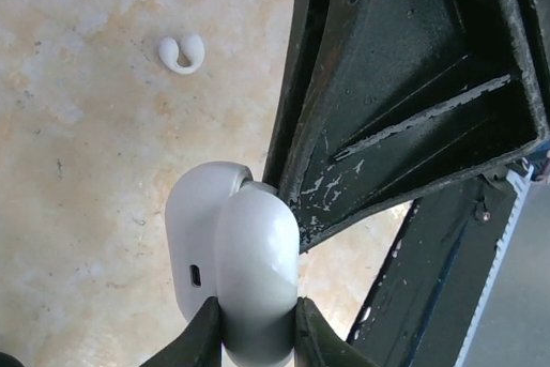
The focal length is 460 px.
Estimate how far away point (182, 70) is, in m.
0.281
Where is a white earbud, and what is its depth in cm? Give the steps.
Pixel: (192, 42)
Opposite edges: (160, 58), (205, 51)
Apparent span = sqrt((205 - 160)^2 + (58 - 51)^2) = 46 px
Physical span ≈ 2.7 cm
Depth = focal length * physical span / apparent span = 460 * 2.7 / 46 = 27.0 cm
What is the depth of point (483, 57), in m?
0.113
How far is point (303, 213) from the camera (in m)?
0.133
